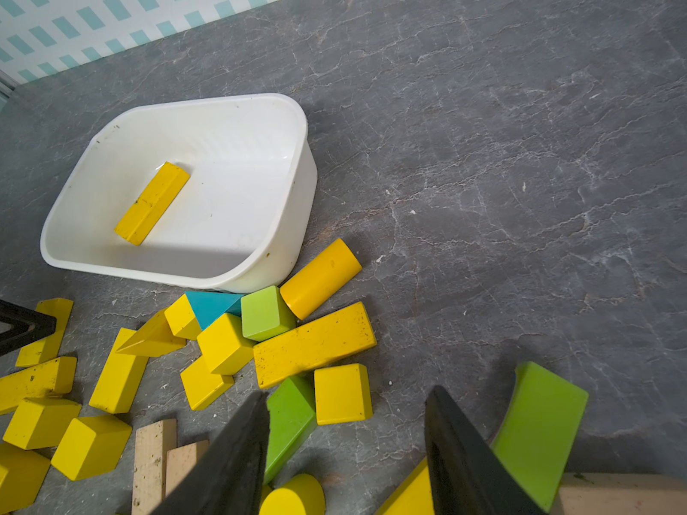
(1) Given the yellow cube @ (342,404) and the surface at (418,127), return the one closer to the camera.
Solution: The yellow cube @ (342,404).
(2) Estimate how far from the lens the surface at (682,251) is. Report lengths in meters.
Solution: 0.185 meters.
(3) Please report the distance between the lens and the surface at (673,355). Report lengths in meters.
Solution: 0.169 meters.
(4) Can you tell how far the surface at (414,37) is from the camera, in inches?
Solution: 12.6 inches.
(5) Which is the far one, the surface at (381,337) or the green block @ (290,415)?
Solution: The surface at (381,337).
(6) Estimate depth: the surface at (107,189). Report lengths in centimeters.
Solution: 31.3 centimeters.
